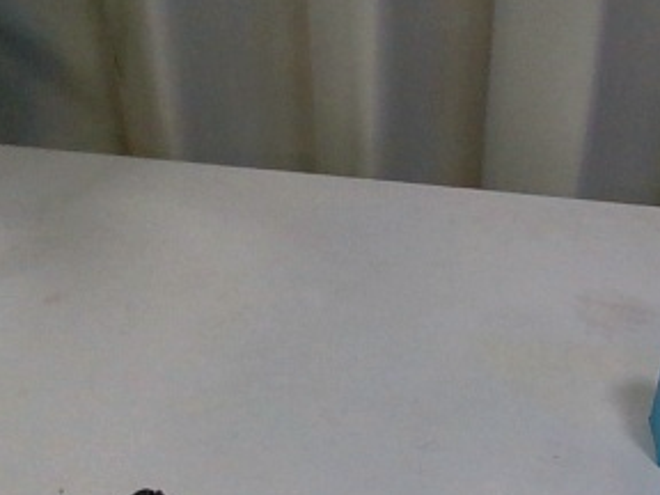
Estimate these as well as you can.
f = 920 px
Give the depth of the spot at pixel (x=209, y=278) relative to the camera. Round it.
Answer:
The depth is 51 centimeters.
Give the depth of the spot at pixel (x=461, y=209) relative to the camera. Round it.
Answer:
The depth is 58 centimeters.
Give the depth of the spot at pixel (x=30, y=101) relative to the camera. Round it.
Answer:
The depth is 75 centimeters.
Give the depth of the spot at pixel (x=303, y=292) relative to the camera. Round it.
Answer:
The depth is 49 centimeters.
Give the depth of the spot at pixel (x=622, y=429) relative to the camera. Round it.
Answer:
The depth is 38 centimeters.
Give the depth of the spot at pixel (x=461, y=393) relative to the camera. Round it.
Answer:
The depth is 41 centimeters.
